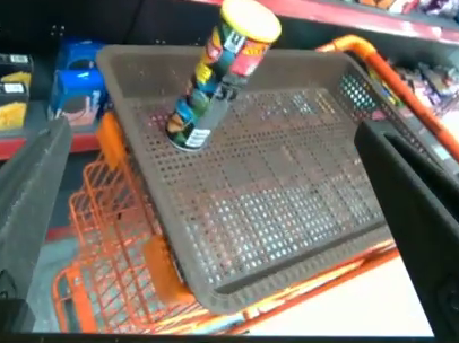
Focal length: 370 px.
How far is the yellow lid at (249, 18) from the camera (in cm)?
40.4
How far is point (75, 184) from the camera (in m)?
1.149
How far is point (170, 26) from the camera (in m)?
1.025
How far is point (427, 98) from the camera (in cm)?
171.6
